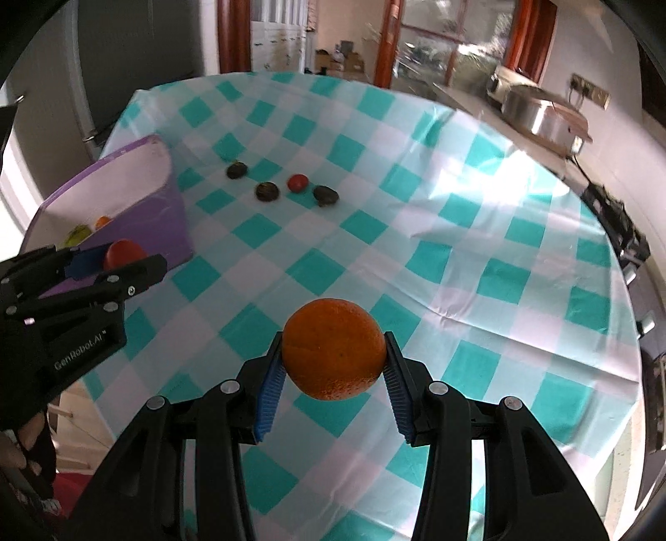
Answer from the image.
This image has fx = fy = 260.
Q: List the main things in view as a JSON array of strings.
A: ["orange fruit", "black gripper", "checkered tablecloth", "purple container", "small dark oval objects", "small red round object", "metal pot", "wall outlet"]
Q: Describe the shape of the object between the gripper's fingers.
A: Round, like a ball
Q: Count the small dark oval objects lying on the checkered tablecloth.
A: There are three small dark oval objects on the tablecloth.
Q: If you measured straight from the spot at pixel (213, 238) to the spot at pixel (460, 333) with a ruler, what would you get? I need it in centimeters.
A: 35.7
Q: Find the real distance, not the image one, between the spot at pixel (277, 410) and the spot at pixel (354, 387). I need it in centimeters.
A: 16.8
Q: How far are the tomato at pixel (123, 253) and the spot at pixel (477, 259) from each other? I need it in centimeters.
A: 36.2
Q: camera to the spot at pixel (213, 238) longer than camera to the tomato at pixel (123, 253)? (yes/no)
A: Yes
